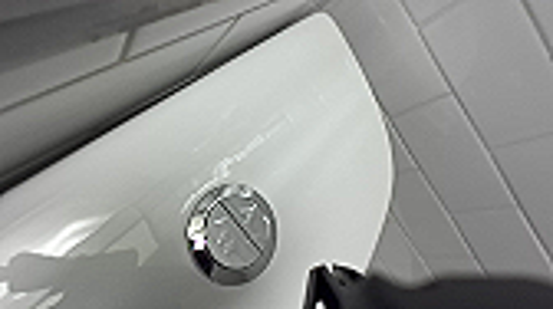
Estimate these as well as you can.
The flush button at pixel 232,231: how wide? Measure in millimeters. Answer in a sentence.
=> My estimate is 56 millimetres.
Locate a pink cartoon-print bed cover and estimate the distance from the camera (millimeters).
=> I don't see any pink cartoon-print bed cover in this image.
